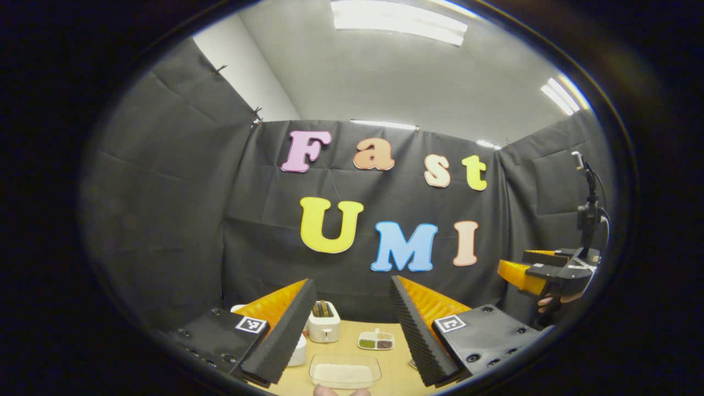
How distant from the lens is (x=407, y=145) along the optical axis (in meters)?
1.070

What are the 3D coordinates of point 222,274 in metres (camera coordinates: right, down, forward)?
(-0.882, 0.569, 0.848)

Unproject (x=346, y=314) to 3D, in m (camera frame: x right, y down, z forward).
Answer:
(-0.039, 0.786, 0.858)

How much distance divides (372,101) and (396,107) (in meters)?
0.400

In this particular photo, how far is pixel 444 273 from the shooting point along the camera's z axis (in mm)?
863

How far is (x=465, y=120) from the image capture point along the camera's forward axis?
6.813 ft

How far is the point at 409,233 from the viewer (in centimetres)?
94.6

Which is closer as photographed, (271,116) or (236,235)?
(236,235)

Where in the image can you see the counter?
[396,352]

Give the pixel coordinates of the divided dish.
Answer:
(377, 341)

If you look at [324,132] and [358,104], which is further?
[358,104]

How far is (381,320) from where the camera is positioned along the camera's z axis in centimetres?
84.3

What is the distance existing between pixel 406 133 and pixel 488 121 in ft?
6.799

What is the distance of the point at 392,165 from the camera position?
3.429 feet

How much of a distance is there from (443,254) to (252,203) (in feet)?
4.050

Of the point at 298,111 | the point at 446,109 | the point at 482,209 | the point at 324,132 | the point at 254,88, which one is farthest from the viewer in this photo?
the point at 298,111

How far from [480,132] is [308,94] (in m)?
2.969

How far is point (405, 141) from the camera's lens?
107.4 cm

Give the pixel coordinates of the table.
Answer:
(352, 338)

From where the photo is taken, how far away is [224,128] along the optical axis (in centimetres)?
85.2
